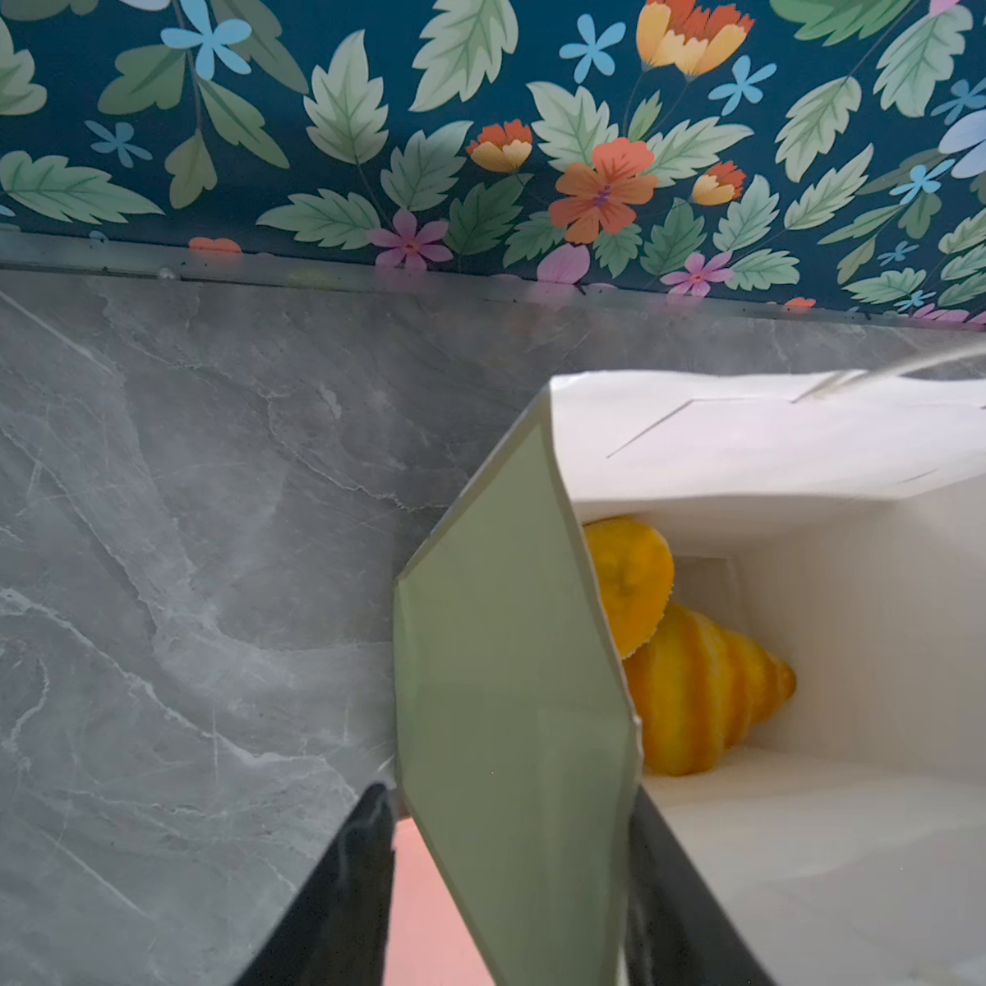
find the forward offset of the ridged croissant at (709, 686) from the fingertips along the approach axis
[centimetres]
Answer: 13.0 cm
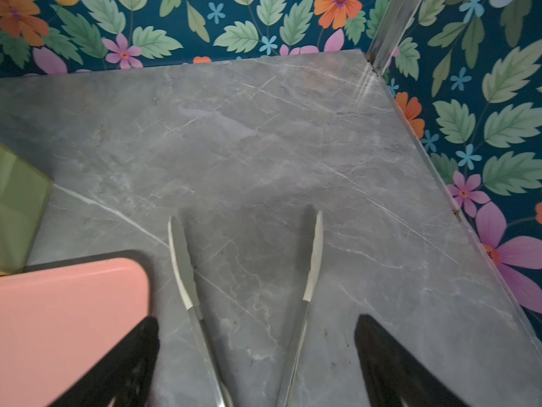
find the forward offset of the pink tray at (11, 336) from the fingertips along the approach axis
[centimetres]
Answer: 7.7 cm
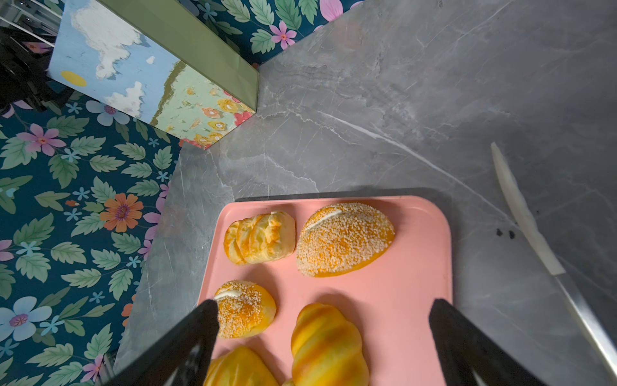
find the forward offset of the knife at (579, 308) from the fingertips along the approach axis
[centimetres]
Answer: 2.5 cm
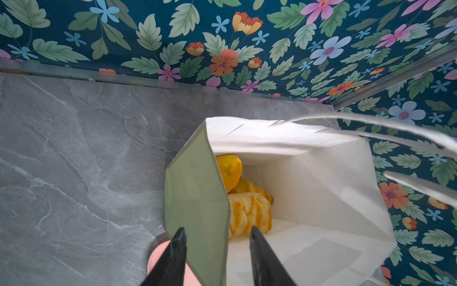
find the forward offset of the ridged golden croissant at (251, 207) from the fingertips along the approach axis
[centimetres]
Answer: 12.6 cm
